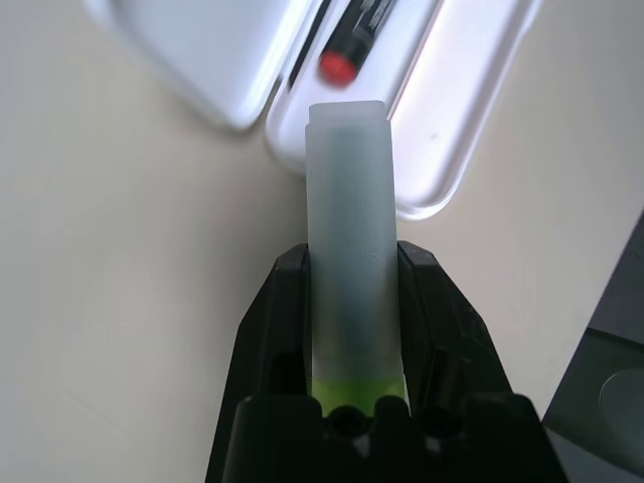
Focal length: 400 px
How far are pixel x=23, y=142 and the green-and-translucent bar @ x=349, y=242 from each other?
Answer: 6.8 inches
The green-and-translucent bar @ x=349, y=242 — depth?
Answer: 4.3 inches
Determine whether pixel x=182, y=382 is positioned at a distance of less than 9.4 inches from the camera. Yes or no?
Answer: Yes
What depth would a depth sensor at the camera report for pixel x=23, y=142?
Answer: 7.3 inches
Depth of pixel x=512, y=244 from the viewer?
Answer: 6.8 inches
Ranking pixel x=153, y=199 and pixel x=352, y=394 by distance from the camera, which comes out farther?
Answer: Pixel x=153, y=199
